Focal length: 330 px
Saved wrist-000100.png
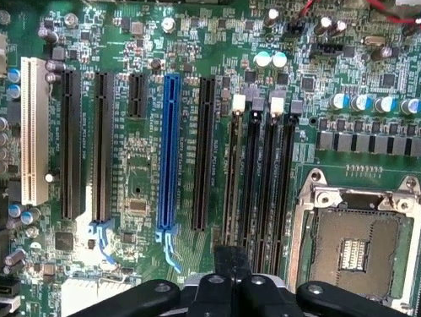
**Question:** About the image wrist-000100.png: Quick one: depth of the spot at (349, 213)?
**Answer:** ~202 millimeters

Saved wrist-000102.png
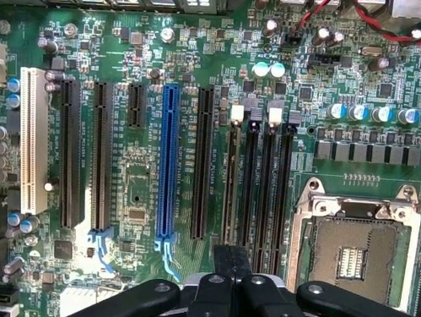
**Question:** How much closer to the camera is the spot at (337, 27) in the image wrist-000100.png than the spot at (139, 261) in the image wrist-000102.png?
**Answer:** 32 millimeters

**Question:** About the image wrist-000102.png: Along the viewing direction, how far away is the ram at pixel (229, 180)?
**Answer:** ~202 millimeters

